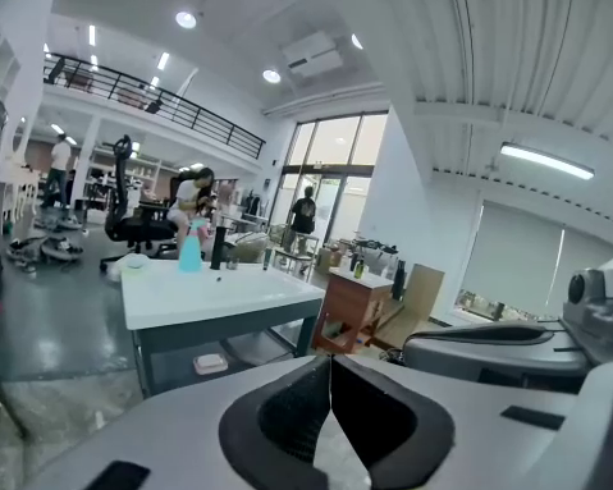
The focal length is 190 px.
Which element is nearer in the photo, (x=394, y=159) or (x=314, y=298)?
(x=314, y=298)

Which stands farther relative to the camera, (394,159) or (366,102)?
(366,102)

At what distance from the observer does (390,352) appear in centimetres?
159.8

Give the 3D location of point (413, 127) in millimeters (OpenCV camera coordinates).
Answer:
(1291, -1501, 2006)

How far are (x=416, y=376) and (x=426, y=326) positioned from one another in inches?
138.11

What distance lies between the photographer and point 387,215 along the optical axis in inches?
148.14

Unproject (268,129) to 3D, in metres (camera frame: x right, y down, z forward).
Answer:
(-1.362, -3.935, 6.161)

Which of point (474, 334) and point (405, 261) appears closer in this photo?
point (474, 334)

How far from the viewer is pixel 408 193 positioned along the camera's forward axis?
11.652 ft

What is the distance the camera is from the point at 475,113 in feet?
4.557

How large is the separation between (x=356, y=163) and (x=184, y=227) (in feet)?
13.520

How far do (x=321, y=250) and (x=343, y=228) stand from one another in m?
1.079

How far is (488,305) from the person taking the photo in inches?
100.97

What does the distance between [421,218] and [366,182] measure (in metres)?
1.664

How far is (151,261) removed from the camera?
0.616 m

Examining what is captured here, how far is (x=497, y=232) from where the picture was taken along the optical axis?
102.17 inches

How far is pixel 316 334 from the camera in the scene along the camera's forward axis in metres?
1.601

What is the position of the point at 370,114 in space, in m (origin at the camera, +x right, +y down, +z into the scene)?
(1.609, -3.517, 4.486)

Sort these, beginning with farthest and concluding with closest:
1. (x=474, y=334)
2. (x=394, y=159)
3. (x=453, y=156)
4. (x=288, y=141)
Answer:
1. (x=288, y=141)
2. (x=394, y=159)
3. (x=453, y=156)
4. (x=474, y=334)

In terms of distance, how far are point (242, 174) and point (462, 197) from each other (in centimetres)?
618.5

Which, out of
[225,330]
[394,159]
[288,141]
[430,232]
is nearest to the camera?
[225,330]

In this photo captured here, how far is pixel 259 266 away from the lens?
0.996 m

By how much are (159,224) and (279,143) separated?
17.888 ft
